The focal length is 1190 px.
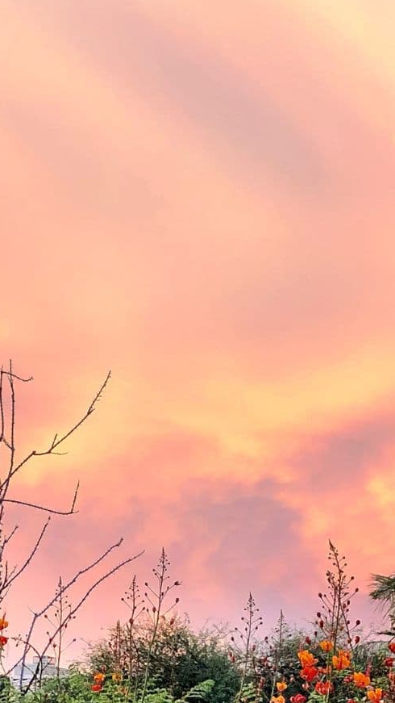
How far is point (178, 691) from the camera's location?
34.1 feet

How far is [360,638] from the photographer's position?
14.2 ft

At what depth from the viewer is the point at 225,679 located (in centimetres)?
1026

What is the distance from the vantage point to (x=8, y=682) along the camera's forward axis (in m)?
4.47

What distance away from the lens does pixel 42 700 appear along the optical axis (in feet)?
14.4

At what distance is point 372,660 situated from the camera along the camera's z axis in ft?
21.0

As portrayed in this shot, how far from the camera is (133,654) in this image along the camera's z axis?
221 inches

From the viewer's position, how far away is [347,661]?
3663 millimetres

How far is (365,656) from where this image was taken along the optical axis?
367 inches
